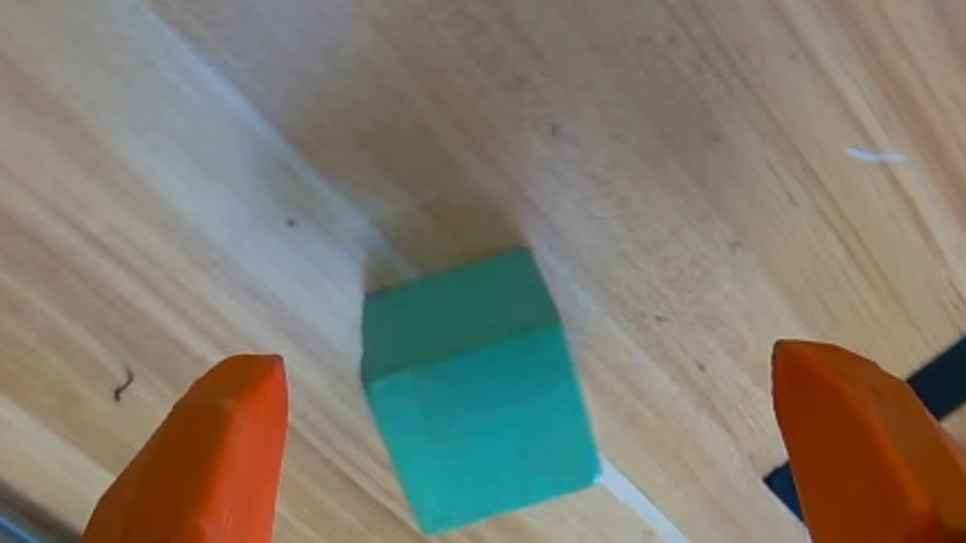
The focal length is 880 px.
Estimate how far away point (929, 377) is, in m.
0.229
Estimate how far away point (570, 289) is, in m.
0.207
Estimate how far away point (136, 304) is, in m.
0.197
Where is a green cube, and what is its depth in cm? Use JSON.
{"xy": [475, 386], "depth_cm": 16.9}
